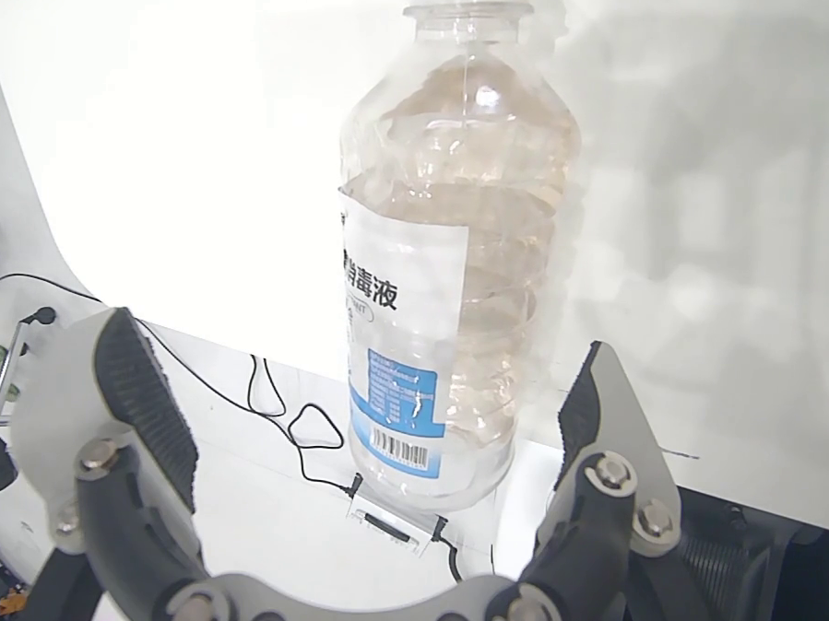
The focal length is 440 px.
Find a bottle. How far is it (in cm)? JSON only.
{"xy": [456, 152], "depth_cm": 9.5}
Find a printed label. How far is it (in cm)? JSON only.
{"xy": [403, 270], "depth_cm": 11.0}
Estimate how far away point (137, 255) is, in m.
0.261
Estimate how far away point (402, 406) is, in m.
0.131
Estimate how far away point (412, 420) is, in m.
0.132
